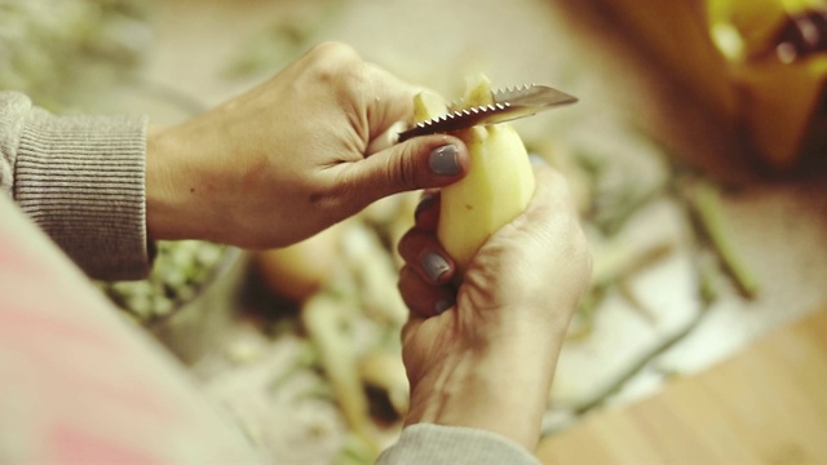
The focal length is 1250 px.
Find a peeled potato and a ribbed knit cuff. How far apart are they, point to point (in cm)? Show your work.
Peeled potato: at (483, 178), depth ≈ 49.5 cm
Ribbed knit cuff: at (88, 189), depth ≈ 52.6 cm
Difference in the image plane ≈ 16.5 cm
Depth difference = 52.6 − 49.5 = 3.1 cm
Total distance = √(difference in the image plane² + depth difference²) = √(16.5² + 3.1²) = 16.8 cm
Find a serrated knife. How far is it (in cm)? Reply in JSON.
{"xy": [495, 110], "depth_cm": 46.9}
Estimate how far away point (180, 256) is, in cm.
63.3
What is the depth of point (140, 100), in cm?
69.1
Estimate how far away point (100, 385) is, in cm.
33.4
